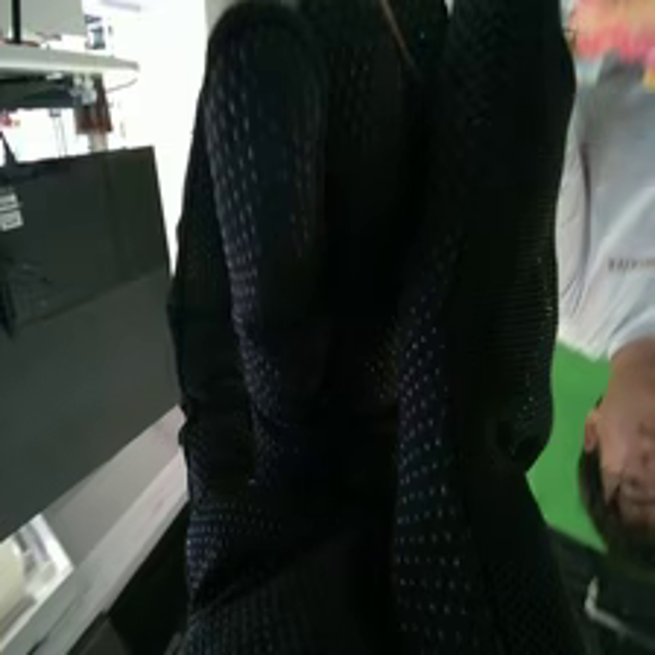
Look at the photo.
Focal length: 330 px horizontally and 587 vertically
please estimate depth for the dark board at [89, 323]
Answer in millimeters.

The dark board at [89, 323] has a depth from the camera of 662 millimeters.

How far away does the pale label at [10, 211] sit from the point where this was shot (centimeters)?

Looking through the camera, the pale label at [10, 211] is about 58.7 centimeters away.

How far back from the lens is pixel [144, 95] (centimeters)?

The estimated depth of pixel [144, 95] from the camera is 249.3 centimeters.

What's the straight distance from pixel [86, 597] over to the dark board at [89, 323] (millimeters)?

A string stretched from pixel [86, 597] to the dark board at [89, 323] would measure 2058 millimeters.

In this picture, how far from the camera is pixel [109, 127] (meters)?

The z-distance from the camera to pixel [109, 127] is 0.742 meters.

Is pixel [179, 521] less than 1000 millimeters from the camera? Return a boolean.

false

